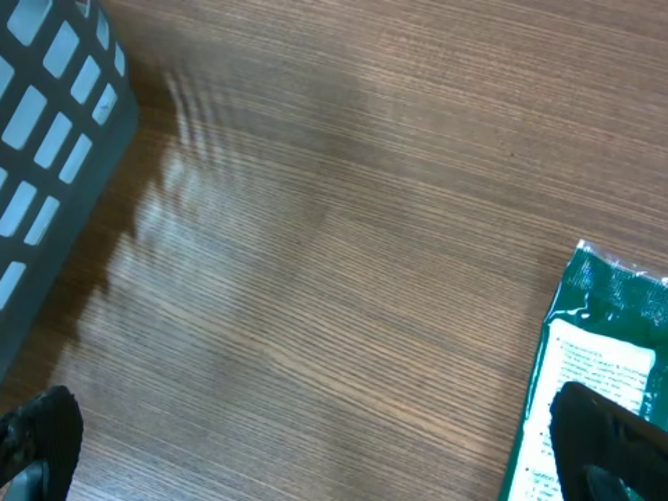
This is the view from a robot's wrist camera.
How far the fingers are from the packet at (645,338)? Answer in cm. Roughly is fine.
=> 22 cm
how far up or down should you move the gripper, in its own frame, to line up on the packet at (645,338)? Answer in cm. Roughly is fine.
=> down: 7 cm
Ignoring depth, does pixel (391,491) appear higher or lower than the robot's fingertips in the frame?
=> lower
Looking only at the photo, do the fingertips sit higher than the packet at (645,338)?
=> no
